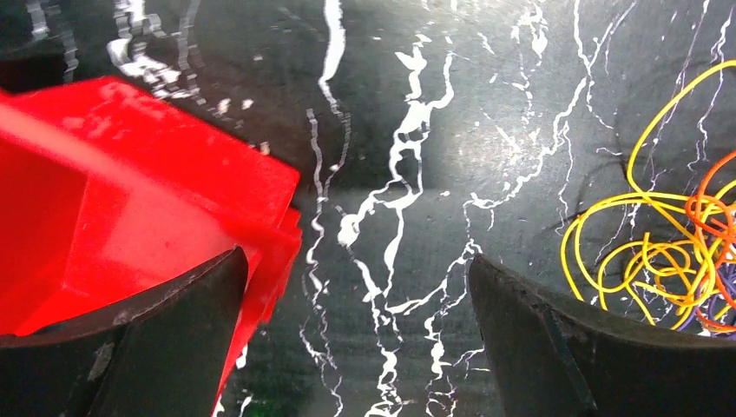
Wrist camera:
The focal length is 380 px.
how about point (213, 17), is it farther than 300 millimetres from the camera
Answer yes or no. No.
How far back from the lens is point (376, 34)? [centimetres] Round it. About 17 centimetres.
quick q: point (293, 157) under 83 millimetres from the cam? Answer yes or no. No.
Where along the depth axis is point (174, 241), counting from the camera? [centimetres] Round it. Close to 22 centimetres.
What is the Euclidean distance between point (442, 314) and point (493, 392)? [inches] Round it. approx 3 inches
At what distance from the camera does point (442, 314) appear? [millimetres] Looks like 241 millimetres.
